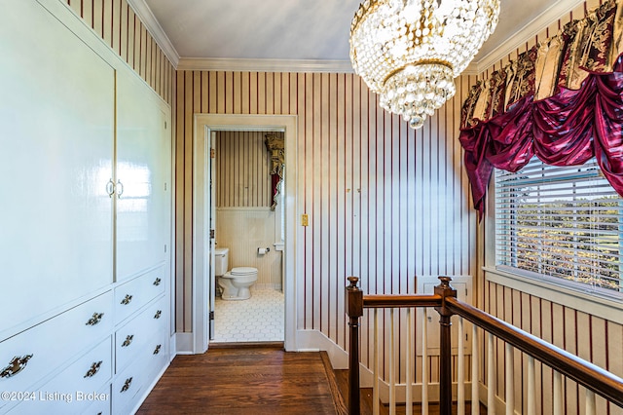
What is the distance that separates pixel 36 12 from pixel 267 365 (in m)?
2.43

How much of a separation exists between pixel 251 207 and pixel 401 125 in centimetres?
274

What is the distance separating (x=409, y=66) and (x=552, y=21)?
1552 millimetres

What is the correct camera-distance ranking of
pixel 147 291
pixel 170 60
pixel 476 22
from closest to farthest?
pixel 476 22 < pixel 147 291 < pixel 170 60

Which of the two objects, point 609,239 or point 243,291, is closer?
point 609,239

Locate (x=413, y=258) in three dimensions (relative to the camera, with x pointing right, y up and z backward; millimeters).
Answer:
(950, -477, -2484)

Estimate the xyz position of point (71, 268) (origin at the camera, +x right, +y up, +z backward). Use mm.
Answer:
(-1048, -266, -1162)

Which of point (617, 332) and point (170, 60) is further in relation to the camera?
point (170, 60)

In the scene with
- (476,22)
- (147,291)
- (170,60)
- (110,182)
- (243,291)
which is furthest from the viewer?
(243,291)

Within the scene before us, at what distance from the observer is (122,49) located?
62.1 inches

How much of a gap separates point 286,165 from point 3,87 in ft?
5.76

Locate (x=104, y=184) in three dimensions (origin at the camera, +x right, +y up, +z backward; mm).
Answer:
(-1079, 119, -1388)

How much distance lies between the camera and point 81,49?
1225 millimetres

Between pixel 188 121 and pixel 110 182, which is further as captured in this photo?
pixel 188 121

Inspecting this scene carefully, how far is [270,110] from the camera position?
244cm

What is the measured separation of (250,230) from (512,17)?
3.89m

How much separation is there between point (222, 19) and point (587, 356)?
10.5ft

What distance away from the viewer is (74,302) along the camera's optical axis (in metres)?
1.17

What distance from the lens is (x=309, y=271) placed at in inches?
96.0

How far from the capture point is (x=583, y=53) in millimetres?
1440

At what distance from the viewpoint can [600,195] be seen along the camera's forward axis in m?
1.57

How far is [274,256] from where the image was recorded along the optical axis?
443 cm

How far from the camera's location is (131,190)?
164 centimetres
